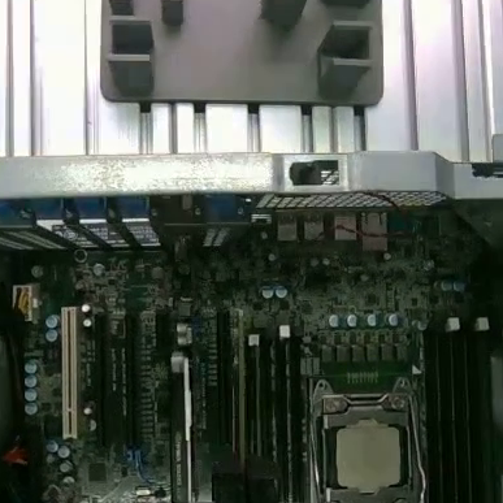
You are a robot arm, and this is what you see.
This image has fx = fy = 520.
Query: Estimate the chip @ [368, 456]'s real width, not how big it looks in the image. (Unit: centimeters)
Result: 4.4 centimetres
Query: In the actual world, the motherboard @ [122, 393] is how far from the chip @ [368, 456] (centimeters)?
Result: 17.1 centimetres
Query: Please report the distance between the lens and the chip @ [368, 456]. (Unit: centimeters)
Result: 34.5 centimetres
